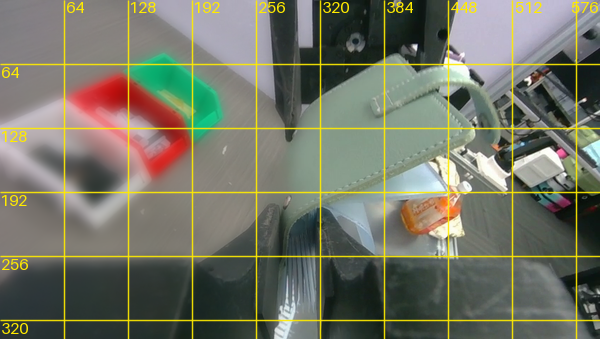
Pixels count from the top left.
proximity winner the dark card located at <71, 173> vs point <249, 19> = the dark card located at <71, 173>
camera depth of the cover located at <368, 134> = 12.7 centimetres
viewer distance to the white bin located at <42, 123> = 46.5 centimetres
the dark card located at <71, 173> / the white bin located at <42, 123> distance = 8.5 centimetres
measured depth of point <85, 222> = 47.0 centimetres
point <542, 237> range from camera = 391.1 centimetres
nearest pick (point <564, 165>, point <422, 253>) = point <422, 253>
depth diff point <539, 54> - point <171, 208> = 10.1 centimetres
